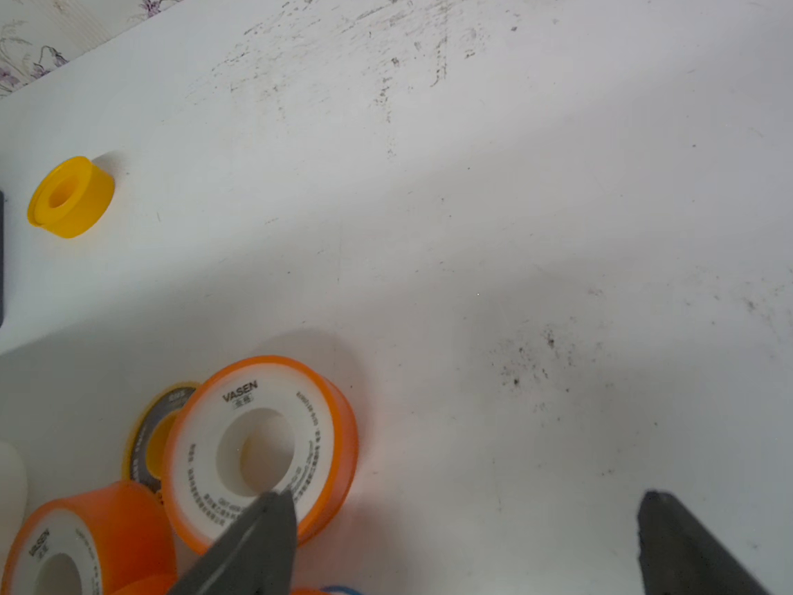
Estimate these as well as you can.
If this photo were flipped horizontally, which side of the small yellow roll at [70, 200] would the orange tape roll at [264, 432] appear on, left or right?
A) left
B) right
A
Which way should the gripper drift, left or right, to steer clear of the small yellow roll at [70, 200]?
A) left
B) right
B
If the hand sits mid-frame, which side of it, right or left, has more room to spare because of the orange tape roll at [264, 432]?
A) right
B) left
A
